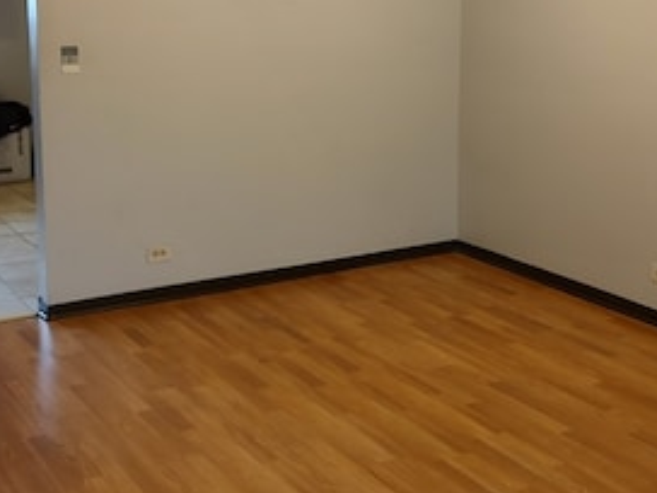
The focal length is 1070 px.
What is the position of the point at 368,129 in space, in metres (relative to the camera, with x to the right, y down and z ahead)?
(0.23, -0.69, 6.18)

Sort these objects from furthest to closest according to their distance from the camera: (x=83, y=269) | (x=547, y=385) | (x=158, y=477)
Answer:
(x=83, y=269), (x=547, y=385), (x=158, y=477)

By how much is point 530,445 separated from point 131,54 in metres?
2.79

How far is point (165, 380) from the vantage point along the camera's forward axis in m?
4.72

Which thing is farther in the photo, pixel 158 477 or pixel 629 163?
pixel 629 163

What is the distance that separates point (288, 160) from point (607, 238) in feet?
5.87

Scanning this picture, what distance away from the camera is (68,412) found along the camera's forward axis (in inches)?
174

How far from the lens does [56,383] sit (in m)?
4.71

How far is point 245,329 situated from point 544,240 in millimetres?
1784

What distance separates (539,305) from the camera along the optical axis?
223 inches

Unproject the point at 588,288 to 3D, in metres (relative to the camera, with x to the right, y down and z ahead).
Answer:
(1.39, 0.22, 5.70)

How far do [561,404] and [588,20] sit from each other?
207 centimetres

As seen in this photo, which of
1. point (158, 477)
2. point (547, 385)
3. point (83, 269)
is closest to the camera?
point (158, 477)

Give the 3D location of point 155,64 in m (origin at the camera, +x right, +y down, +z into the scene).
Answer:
(-0.89, -0.94, 5.46)

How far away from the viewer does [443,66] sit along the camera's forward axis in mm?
6315

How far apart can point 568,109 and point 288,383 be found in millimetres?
2156

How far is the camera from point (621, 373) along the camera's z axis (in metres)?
4.74

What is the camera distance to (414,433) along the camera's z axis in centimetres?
418

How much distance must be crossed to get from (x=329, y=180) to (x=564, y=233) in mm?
1359

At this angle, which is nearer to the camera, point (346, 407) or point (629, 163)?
point (346, 407)

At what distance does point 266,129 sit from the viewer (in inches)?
231

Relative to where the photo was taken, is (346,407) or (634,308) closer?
(346,407)

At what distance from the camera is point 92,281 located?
18.2 feet
